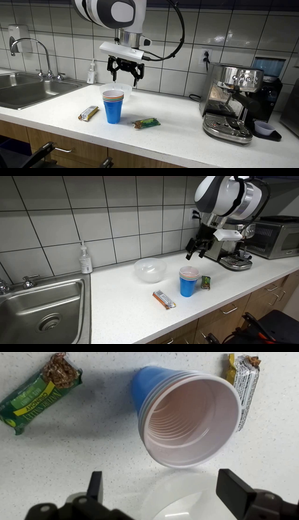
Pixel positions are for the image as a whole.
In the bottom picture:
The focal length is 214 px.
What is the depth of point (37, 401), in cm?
27.2
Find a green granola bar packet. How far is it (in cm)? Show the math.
Location: (33, 398)
Edges: (3, 421), (72, 363)
Span in the image = √((72 - 3)² + (421 - 363)²) = 90 px
Actual span ≈ 12.0 cm
Depth = focal length × actual span / span in the image = 214 × 12.0 / 90 = 28.5 cm
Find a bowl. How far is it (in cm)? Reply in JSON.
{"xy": [164, 503], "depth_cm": 35.0}
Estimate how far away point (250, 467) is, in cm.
42.5
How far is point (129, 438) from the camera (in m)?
0.350
